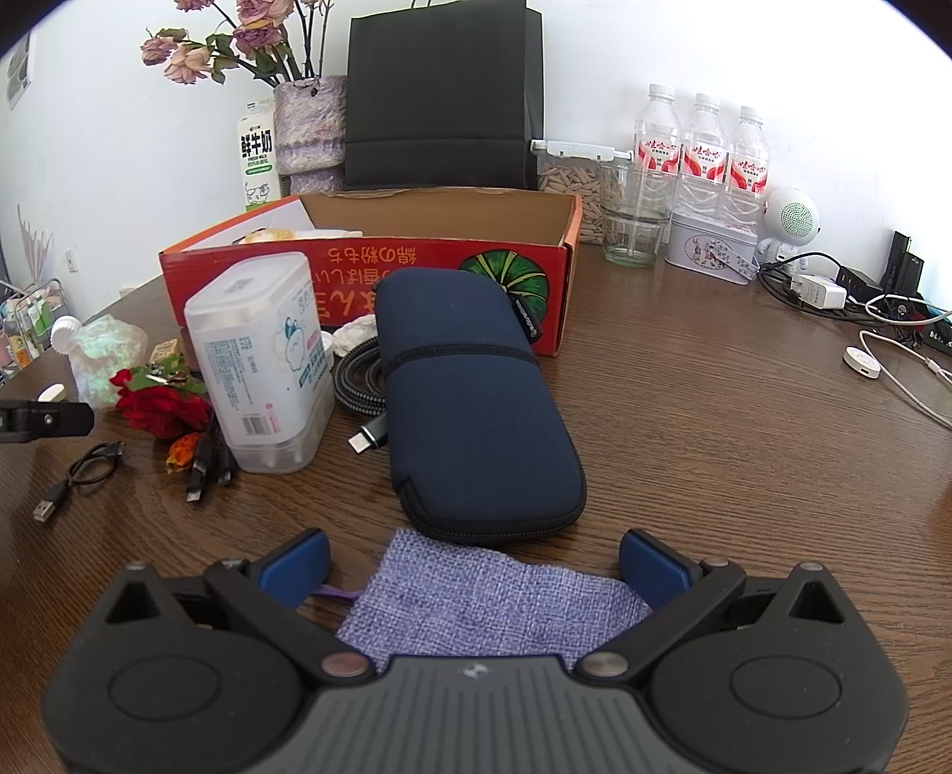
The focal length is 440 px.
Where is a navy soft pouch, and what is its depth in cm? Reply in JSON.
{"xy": [484, 461], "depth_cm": 14.7}
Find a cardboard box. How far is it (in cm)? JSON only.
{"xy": [527, 253], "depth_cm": 22.6}
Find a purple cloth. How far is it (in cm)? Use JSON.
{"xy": [434, 598], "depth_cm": 13.3}
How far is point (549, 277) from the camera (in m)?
0.230
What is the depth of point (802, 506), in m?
0.169
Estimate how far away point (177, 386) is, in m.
0.190
